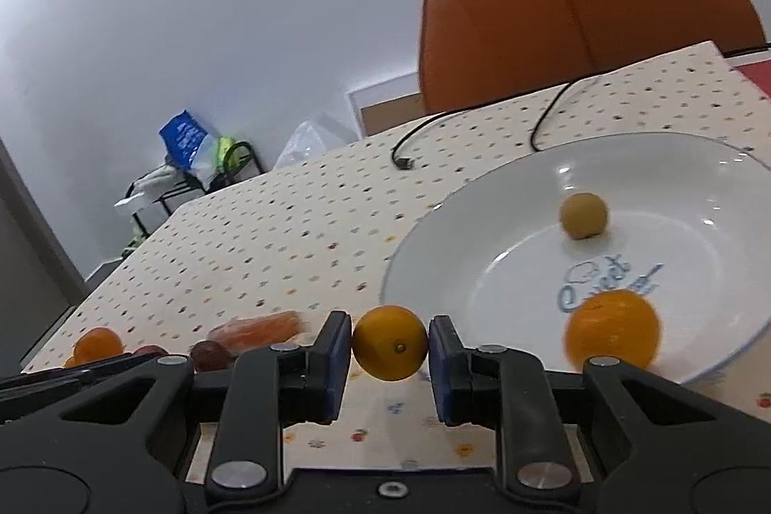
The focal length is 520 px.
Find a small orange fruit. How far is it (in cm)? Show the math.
Pixel: (387, 339)
Endpoints: (366, 313), (413, 372)
Apparent size = √((413 - 366)² + (372 - 313)²) = 75 px
Actual size ≈ 2.0 cm
Depth = focal length × actual size / apparent size = 520 × 2.0 / 75 = 13.9 cm
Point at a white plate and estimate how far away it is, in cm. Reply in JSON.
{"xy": [705, 232], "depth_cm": 23.8}
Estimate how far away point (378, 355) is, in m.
0.13
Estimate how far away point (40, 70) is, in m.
2.11
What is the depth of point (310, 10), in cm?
173.8
